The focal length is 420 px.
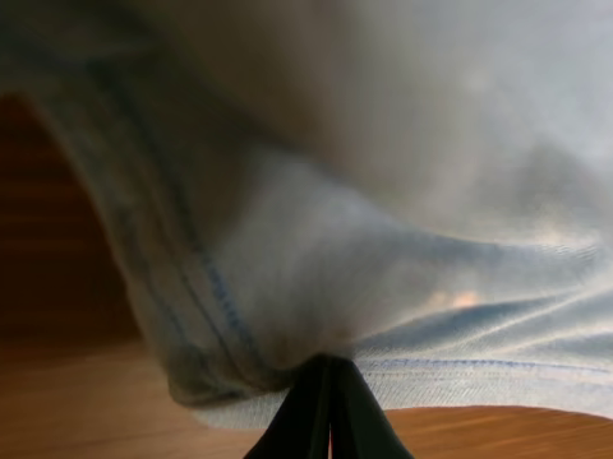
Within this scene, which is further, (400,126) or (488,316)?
(488,316)

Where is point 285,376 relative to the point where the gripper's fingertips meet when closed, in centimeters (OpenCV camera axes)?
(-1.0, 0.1, 0.3)

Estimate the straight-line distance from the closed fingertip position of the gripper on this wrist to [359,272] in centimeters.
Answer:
2.5

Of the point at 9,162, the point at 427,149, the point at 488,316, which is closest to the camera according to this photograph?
the point at 9,162

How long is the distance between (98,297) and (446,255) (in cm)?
7.6

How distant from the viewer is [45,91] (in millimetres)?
65

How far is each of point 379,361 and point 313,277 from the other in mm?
32

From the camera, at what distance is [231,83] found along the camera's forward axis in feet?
0.23

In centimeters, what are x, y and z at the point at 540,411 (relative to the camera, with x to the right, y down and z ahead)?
(7.9, 6.1, 13.3)

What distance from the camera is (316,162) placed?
0.08 meters

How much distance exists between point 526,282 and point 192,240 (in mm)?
85

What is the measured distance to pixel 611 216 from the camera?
10.5cm

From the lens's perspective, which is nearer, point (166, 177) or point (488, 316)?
point (166, 177)

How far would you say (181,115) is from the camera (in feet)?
0.24

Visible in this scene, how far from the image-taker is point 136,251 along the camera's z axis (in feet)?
0.26

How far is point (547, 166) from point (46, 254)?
106 mm

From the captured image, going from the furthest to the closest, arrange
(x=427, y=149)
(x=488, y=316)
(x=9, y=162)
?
(x=488, y=316) > (x=427, y=149) > (x=9, y=162)

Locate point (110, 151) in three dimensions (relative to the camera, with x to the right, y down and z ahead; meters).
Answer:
(-0.032, -0.013, 0.071)

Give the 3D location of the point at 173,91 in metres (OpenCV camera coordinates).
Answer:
(-0.022, -0.023, 0.070)

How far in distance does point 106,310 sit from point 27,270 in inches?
0.58

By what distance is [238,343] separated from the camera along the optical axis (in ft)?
0.30

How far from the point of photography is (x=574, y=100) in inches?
3.46

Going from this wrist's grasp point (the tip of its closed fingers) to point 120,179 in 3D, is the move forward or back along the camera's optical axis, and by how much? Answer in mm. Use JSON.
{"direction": "back", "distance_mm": 22}

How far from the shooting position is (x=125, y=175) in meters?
0.07

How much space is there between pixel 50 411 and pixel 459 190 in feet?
0.33

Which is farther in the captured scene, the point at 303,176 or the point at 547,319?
the point at 547,319

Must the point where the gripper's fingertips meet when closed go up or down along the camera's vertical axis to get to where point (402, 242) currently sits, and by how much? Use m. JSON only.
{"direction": "up", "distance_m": 0.031}
